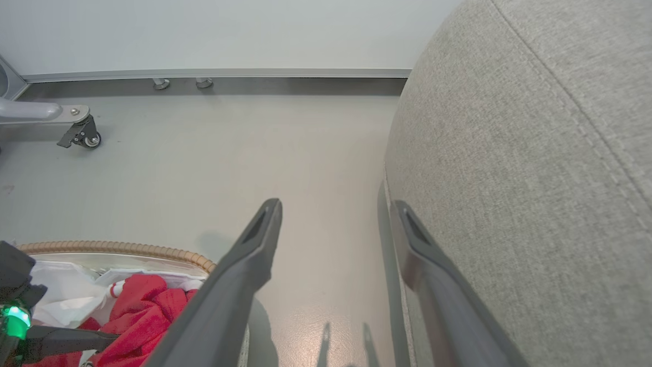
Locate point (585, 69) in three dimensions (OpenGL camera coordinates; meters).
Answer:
(0.127, 0.056, -0.127)

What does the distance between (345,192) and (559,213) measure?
36.8cm

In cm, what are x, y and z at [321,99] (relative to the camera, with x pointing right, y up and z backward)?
(-1.0, 18.9, -61.3)

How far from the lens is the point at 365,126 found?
1.847 ft

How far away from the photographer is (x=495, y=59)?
0.165 meters

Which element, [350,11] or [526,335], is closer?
[526,335]

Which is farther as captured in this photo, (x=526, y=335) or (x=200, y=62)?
(x=200, y=62)

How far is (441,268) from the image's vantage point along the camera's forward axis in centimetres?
7.4

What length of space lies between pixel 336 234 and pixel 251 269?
0.359m

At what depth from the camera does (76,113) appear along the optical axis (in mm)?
492

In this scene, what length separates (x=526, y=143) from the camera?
13.4 cm

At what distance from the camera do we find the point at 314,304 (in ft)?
1.227

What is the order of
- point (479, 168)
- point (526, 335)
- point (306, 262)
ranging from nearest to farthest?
point (526, 335)
point (479, 168)
point (306, 262)

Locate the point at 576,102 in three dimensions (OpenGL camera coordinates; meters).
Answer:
(0.117, 0.038, -0.123)

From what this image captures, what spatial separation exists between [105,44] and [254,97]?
295 mm

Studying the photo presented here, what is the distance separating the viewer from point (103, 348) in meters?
0.229

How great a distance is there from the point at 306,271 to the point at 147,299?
7.88 inches

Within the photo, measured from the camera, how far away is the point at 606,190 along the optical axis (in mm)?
103

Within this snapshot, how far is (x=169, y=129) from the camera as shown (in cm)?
56.9

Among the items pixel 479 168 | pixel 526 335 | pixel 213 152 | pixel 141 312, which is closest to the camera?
pixel 526 335

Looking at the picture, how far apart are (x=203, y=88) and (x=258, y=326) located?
1.784ft

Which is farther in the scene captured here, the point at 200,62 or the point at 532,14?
the point at 200,62

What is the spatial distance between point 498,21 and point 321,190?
347 millimetres
